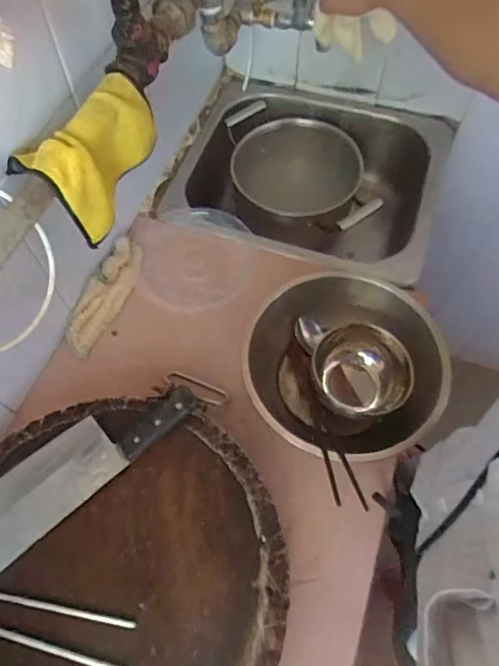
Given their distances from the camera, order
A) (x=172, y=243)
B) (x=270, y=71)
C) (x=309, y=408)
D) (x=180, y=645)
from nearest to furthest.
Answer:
1. (x=180, y=645)
2. (x=309, y=408)
3. (x=172, y=243)
4. (x=270, y=71)

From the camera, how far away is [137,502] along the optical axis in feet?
1.79

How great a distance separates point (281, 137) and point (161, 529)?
662 mm

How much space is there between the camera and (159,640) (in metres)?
0.50

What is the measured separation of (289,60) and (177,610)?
837 millimetres

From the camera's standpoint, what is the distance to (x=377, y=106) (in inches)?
33.27

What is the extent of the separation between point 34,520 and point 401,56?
0.82m

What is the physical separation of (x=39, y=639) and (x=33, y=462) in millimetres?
169

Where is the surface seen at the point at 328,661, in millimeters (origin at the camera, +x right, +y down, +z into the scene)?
(80, 331, 535)

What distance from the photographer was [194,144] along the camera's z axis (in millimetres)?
853

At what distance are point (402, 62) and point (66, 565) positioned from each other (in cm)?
83.3

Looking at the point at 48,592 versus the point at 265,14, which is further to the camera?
the point at 265,14

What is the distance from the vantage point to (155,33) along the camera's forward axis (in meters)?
0.52

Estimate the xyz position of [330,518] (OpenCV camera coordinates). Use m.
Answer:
(0.094, 0.214, 0.604)

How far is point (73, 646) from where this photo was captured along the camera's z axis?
494 millimetres

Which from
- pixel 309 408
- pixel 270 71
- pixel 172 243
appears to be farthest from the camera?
pixel 270 71

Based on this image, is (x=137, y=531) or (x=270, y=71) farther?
(x=270, y=71)

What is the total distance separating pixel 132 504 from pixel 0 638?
6.55 inches

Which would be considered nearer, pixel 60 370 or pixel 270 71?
pixel 60 370

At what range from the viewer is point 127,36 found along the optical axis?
0.47m

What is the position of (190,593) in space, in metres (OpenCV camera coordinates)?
(-0.059, 0.256, 0.514)

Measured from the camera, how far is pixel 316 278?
64.2cm

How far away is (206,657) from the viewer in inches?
19.12
